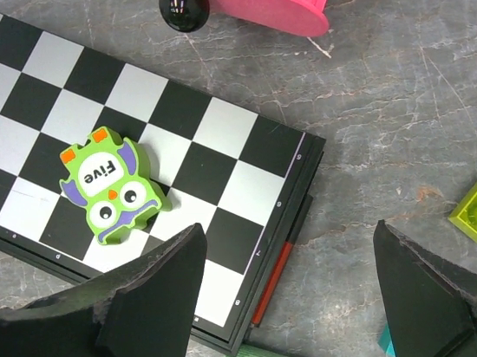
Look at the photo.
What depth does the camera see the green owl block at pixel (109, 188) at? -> It's 24.2 centimetres away.
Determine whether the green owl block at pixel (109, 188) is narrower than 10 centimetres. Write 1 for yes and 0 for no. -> 1
